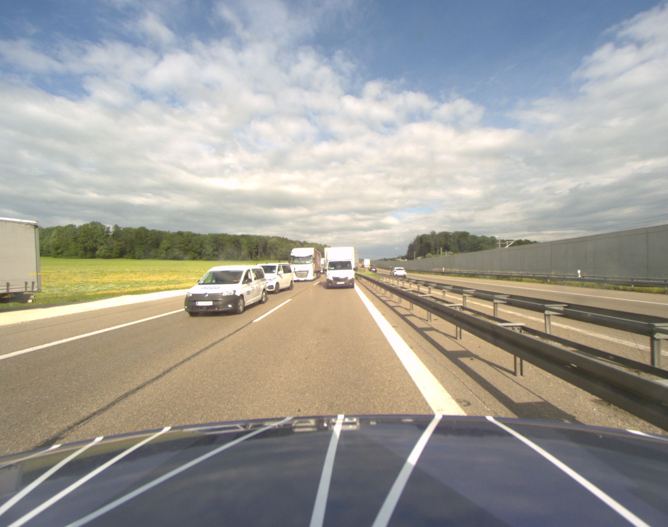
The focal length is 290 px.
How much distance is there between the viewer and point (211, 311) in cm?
941

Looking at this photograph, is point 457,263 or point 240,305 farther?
point 457,263

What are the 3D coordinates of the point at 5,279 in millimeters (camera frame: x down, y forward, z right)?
(707, 12417, -13682)

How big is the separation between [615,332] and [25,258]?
19.8 m

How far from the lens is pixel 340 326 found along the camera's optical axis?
8085 millimetres

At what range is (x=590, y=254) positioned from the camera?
2807 cm

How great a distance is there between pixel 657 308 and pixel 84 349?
18701 mm

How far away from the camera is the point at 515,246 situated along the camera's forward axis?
39.8m

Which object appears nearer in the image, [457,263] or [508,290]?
[508,290]

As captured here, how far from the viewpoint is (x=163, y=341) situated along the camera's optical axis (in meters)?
7.07

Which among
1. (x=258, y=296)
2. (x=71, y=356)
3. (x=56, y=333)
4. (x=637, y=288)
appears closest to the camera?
(x=71, y=356)

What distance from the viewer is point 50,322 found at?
421 inches

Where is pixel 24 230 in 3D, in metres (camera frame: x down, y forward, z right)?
(-1.44, 13.09, -13.56)

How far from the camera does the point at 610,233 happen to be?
26.1m

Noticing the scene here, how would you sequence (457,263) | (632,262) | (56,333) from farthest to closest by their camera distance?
(457,263) → (632,262) → (56,333)

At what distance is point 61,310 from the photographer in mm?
13882

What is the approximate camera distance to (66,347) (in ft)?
22.6

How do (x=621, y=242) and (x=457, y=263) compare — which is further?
(x=457, y=263)

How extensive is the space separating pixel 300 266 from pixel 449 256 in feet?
130

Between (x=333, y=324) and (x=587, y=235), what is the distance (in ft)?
108

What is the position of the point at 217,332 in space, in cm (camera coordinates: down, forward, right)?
(187, 793, -318)

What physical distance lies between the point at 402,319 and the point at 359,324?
1.46 metres

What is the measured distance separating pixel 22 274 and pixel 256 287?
10.4m
